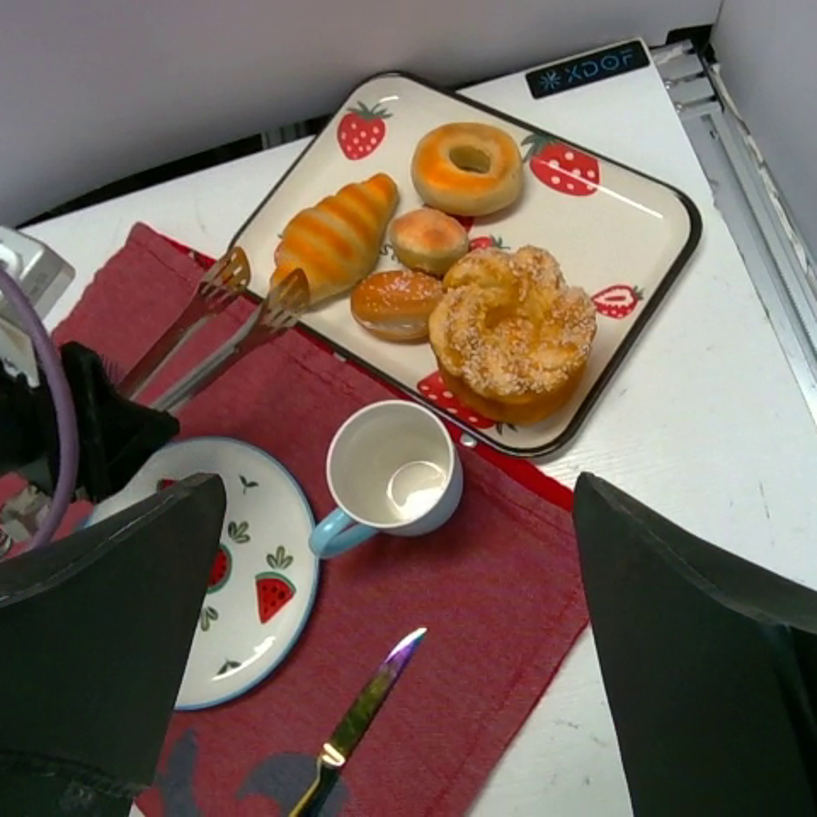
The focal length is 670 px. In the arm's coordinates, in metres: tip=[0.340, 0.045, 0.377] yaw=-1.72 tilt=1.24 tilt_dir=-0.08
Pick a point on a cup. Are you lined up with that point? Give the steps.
Cup: pixel (392, 460)
Where the gripper would land if lowered straight down: (514, 606)
Gap right in the picture: about -0.082 m
Gap up in the picture: about 0.102 m
Picture right, in the arm's axes = (cos(yaw), sin(yaw)) = (cos(-1.72), sin(-1.72)) = (-0.149, -0.989)
Picture up, in the arm's axes = (-sin(yaw), cos(yaw)) = (0.989, -0.149)
Move = gap right * picture right + gap up * picture up = -0.082 * (-0.149, -0.989) + 0.102 * (0.989, -0.149) = (0.113, 0.066) m
Goal = tip + move = (0.340, 0.045) + (0.113, 0.066) = (0.453, 0.111) m
Length of the move = sqrt(0.113^2 + 0.066^2) = 0.131 m
Lined up (within 0.02 m)? 0.131 >= 0.02, so no
